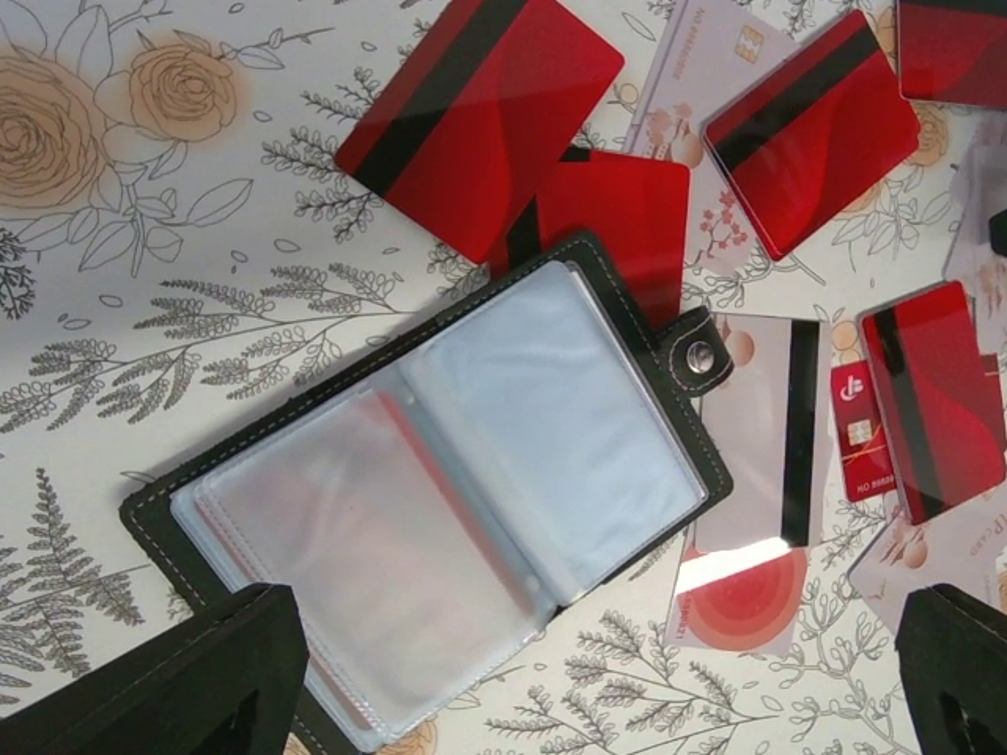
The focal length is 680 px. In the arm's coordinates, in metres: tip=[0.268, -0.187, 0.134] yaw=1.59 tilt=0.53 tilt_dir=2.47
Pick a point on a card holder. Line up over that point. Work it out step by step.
Card holder: pixel (452, 488)
Where the gripper would land: (471, 481)
Error right in the picture ~ -0.006 m
Error up in the picture ~ -0.002 m
Picture right, in the arm's axes = (cos(yaw), sin(yaw)) = (cos(1.59), sin(1.59)) = (-0.019, 1.000)
Picture up, in the arm's axes = (-sin(yaw), cos(yaw)) = (-1.000, -0.019)
Move = error right * picture right + error up * picture up = -0.006 * (-0.019, 1.000) + (-0.002) * (-1.000, -0.019) = (0.002, -0.006) m
Goal = tip + move = (0.268, -0.187) + (0.002, -0.006) = (0.270, -0.193) m
Length of the move = sqrt(0.002**2 + (-0.006)**2) = 0.006 m
Already lined up (within 0.02 m)? 0.006 < 0.02, so yes
